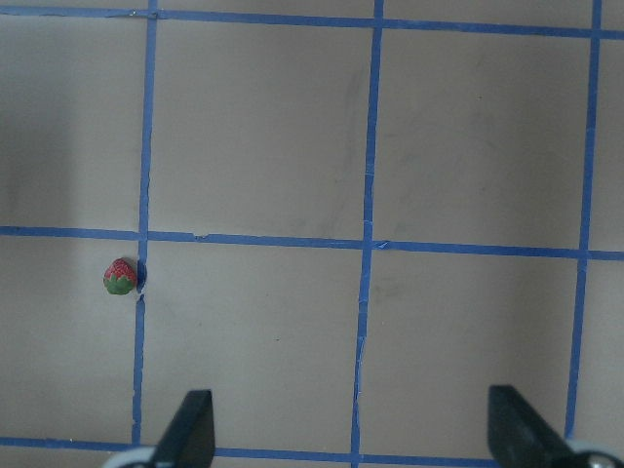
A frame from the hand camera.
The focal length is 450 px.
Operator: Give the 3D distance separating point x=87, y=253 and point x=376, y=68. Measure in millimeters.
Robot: That's roughly 373 mm.
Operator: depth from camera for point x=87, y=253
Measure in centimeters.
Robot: Roughly 49.3 cm from the viewpoint.
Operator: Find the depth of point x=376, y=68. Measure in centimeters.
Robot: Somewhere near 48.7 cm.
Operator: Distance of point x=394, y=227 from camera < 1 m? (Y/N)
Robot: Y
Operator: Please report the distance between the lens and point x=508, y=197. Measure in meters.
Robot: Around 0.494 m.
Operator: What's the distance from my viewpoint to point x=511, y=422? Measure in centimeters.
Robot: About 12.8 cm.
